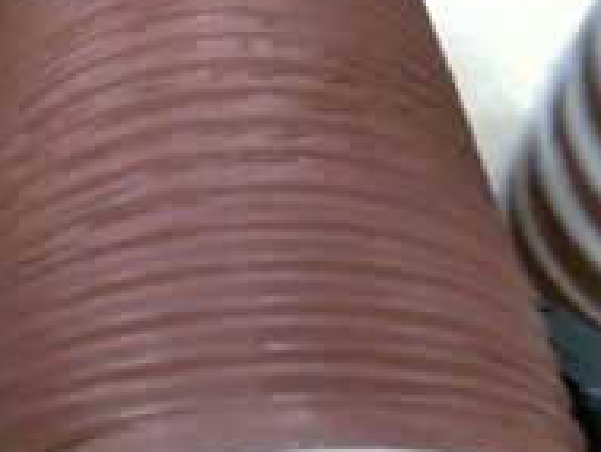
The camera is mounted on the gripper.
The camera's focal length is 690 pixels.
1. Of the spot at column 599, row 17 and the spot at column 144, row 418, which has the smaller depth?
The spot at column 144, row 418 is nearer the lens.
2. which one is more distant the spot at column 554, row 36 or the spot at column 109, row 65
The spot at column 554, row 36 is further away.
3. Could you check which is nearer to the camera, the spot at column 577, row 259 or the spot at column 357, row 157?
The spot at column 357, row 157, by the look of it.
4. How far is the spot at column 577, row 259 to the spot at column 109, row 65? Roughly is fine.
I'd say 11 centimeters.
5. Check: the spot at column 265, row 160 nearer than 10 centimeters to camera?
Yes.
